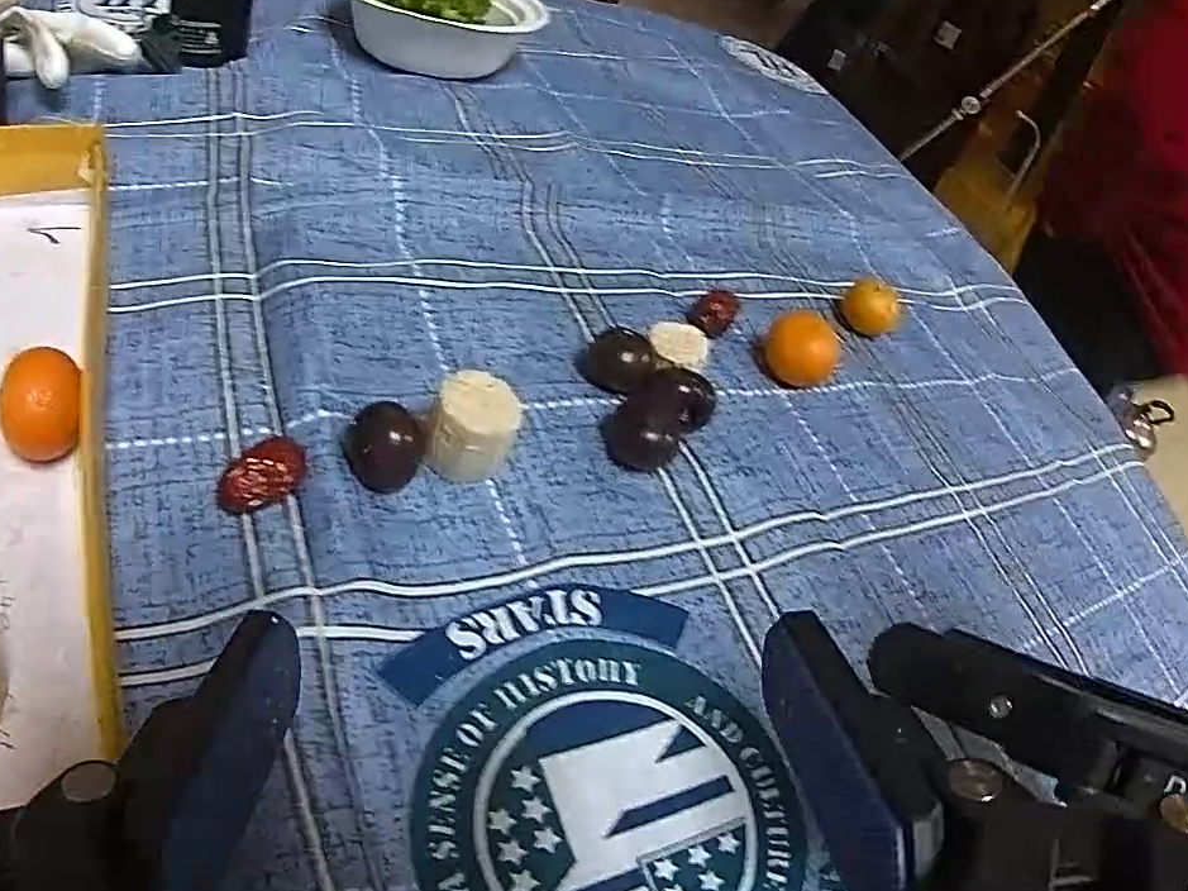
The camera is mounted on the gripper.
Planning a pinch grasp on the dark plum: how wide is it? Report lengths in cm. 2.8 centimetres
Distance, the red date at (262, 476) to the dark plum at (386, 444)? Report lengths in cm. 4.0 centimetres
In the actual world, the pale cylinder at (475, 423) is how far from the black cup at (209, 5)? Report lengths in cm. 35.0 centimetres
